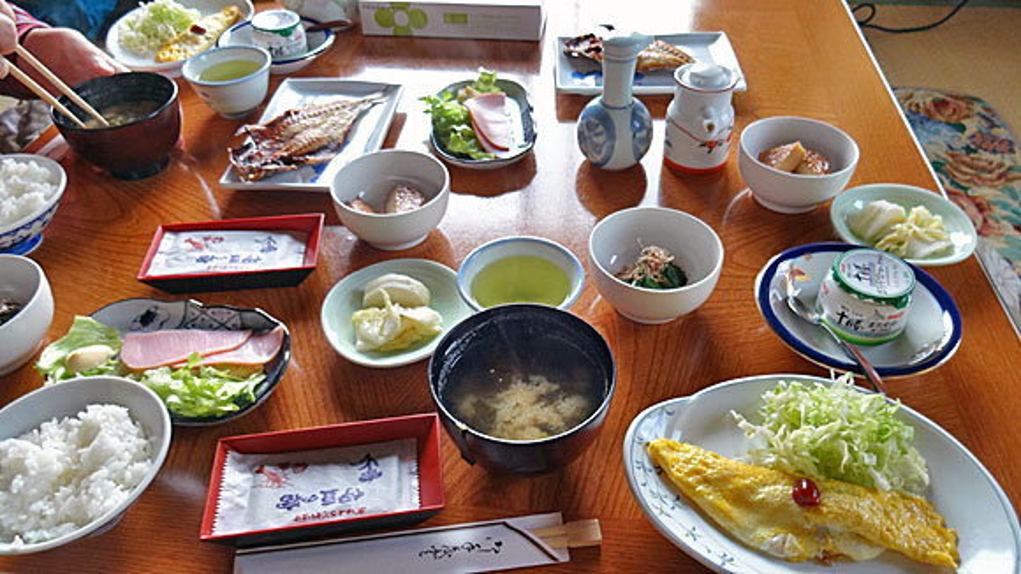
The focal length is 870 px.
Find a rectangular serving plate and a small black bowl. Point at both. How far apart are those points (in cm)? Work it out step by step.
Rectangular serving plate: pixel (330, 441), depth ≈ 55.1 cm
Small black bowl: pixel (528, 356), depth ≈ 56.6 cm
Offset in the image plane ≈ 13.6 cm
Depth offset = 56.6 − 55.1 = 1.5 cm
Straight-line distance = √(offset in the image plane² + depth offset²) = √(13.6² + 1.5²) = 13.7 cm
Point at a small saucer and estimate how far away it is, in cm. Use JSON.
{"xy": [886, 358], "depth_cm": 60.0}
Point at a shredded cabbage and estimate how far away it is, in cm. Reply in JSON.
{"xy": [837, 437], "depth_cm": 51.2}
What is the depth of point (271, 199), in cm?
79.4
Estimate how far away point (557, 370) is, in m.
0.561
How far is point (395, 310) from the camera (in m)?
0.616
